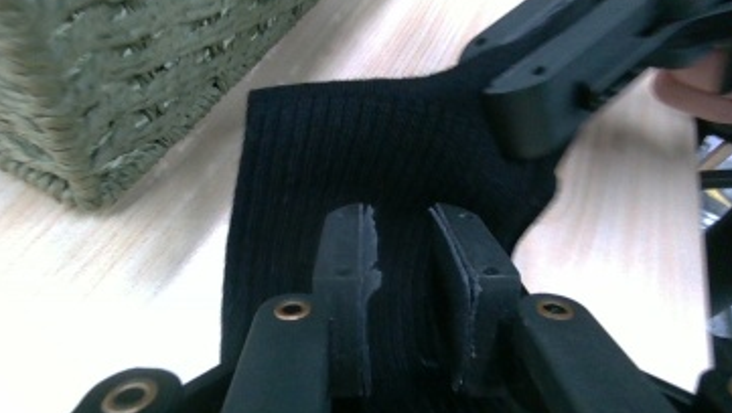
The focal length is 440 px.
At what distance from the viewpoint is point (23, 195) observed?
0.118m

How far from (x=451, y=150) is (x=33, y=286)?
0.107m

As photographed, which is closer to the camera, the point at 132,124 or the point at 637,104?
the point at 132,124

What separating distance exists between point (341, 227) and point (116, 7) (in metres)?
0.066

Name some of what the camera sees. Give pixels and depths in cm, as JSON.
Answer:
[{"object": "black sock", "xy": [374, 160], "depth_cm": 9.4}]

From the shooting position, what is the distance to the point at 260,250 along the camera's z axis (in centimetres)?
9.7

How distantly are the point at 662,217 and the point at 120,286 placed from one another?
210 millimetres

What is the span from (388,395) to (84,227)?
0.093 metres

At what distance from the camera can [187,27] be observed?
0.117m

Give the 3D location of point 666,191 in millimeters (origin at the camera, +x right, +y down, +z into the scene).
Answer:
(138, -7, 204)

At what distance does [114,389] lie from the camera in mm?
57

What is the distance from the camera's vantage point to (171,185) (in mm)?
133

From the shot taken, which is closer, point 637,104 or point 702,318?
point 702,318

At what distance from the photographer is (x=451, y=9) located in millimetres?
228

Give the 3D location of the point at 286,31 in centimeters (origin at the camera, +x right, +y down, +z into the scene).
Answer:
(-3.3, -7.2, 18.1)

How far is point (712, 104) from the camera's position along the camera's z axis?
15.7cm

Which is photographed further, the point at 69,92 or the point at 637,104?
the point at 637,104

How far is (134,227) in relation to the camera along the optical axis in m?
0.123
